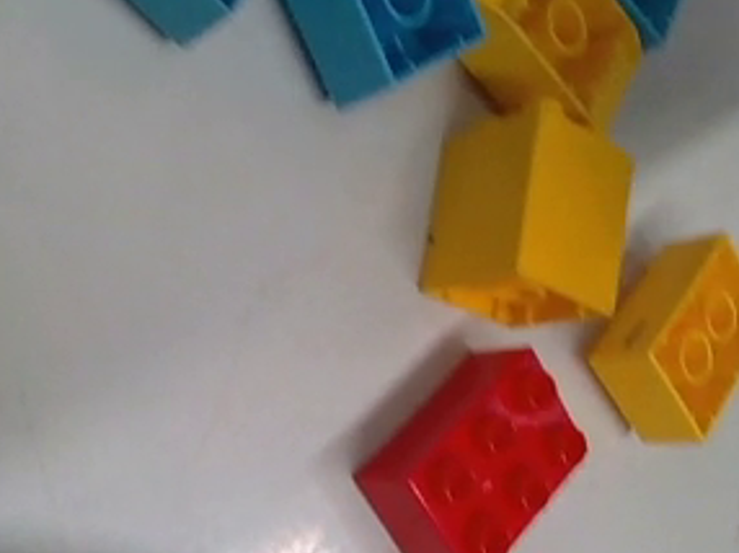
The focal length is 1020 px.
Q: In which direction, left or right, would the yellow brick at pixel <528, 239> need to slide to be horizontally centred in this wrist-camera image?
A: Left
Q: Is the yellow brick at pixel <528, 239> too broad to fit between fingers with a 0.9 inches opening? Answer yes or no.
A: Yes
